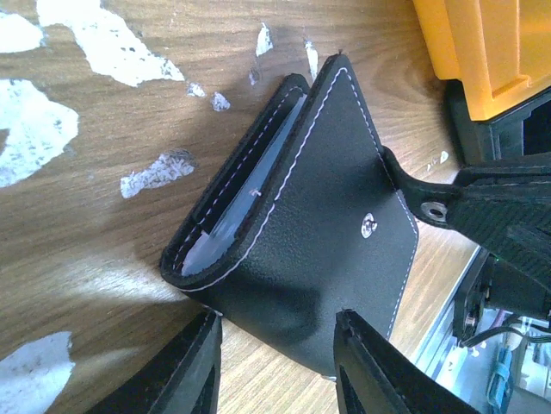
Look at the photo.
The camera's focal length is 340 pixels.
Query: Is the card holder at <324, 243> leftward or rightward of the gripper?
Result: Right
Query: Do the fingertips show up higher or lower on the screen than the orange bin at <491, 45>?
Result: Lower
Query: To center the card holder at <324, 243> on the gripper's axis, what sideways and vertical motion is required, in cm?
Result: 1.4 centimeters right, 2.0 centimeters up
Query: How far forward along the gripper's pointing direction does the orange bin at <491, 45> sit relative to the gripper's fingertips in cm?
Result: 9.8 centimeters
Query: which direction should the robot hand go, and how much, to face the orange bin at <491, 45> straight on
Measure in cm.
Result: 9.8 centimeters right, 7.4 centimeters up
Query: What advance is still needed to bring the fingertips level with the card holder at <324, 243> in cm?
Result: 1.5 centimeters
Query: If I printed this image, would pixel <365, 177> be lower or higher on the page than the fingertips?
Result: Higher
